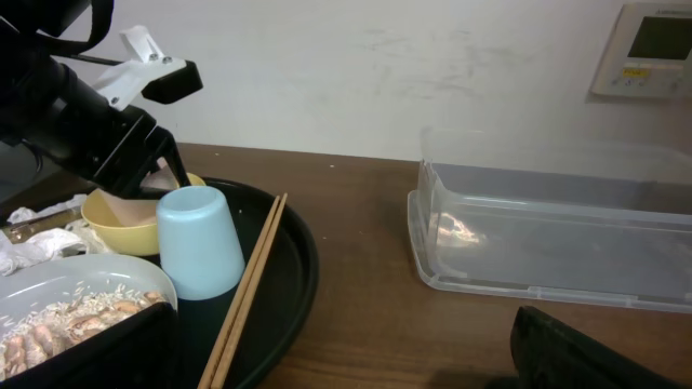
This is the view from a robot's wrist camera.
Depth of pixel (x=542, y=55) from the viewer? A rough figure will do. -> 0.52m
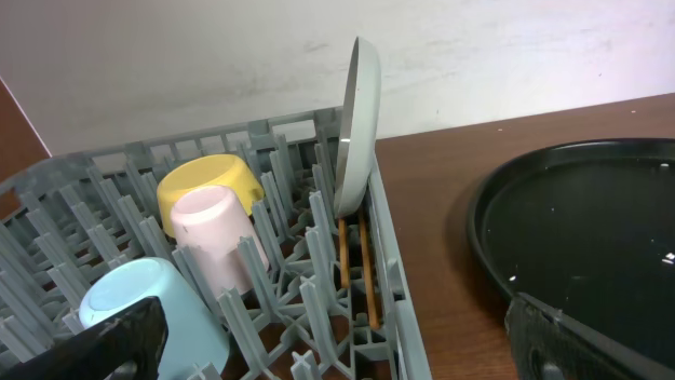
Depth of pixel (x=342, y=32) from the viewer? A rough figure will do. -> 0.54m
